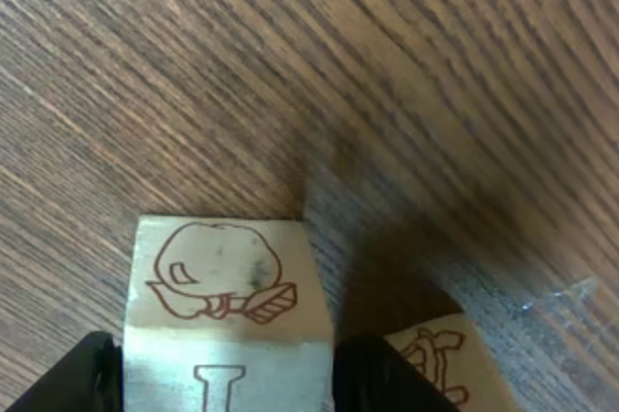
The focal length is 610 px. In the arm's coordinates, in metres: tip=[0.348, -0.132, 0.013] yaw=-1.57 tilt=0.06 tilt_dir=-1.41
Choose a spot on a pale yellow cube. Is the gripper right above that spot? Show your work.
Pale yellow cube: pixel (461, 371)
Going straight down, the gripper lands at: (234, 364)
Error right in the picture ≈ 0.043 m
Error up in the picture ≈ -0.014 m
Picture right, in the arm's axes = (cos(yaw), sin(yaw)) = (cos(-1.57), sin(-1.57)) = (0.001, -1.000)
Picture up, in the arm's axes = (-sin(yaw), cos(yaw)) = (1.000, 0.001)
Move = error right × picture right + error up × picture up = 0.043 × (0.001, -1.000) + (-0.014) × (1.000, 0.001) = (-0.014, -0.043) m
New position = tip + move = (0.348, -0.132) + (-0.014, -0.043) = (0.334, -0.175) m
Length of the move = √((-0.014)² + (-0.043)²) = 0.045 m
Lined up (within 0.02 m)? 0.045 ≥ 0.02, so no
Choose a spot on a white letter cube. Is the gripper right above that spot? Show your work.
White letter cube: pixel (221, 315)
Going straight down, the gripper lands at: (234, 364)
Error right in the picture ≈ -0.002 m
Error up in the picture ≈ 0.009 m
Picture right, in the arm's axes = (cos(yaw), sin(yaw)) = (cos(-1.57), sin(-1.57)) = (0.001, -1.000)
Picture up, in the arm's axes = (-sin(yaw), cos(yaw)) = (1.000, 0.001)
Move = error right × picture right + error up × picture up = -0.002 × (0.001, -1.000) + 0.009 × (1.000, 0.001) = (0.009, 0.002) m
New position = tip + move = (0.348, -0.132) + (0.009, 0.002) = (0.357, -0.130) m
Length of the move = √(0.009² + 0.002²) = 0.009 m
Lined up (within 0.02 m)? 0.009 < 0.02, so yes
